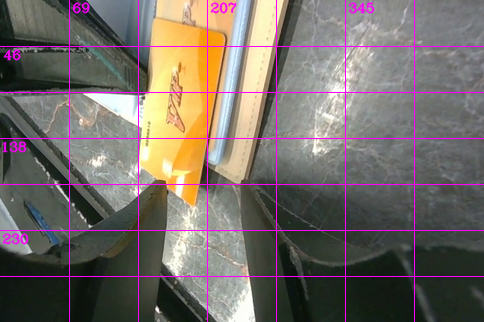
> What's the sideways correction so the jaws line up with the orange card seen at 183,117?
0.4 in left
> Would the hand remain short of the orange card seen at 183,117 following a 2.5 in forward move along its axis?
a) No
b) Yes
a) No
